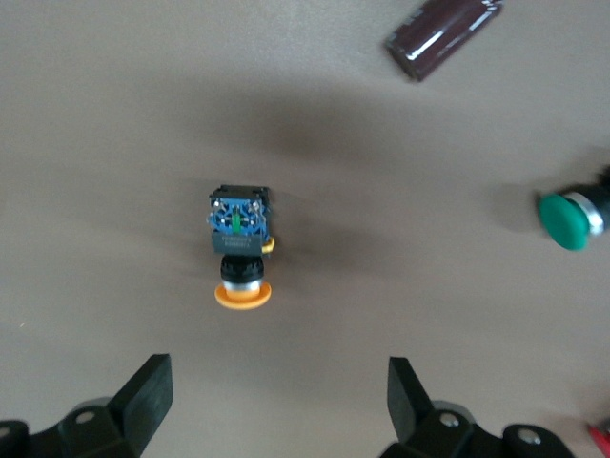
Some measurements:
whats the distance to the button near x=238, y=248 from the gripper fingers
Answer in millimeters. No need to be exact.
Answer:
Roughly 91 millimeters.
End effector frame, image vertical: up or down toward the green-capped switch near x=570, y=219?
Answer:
Up.
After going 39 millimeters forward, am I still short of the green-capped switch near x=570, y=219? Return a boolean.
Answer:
True
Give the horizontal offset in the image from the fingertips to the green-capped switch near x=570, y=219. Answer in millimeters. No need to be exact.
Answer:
171 millimeters to the right.
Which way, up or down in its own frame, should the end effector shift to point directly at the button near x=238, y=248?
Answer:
Up.
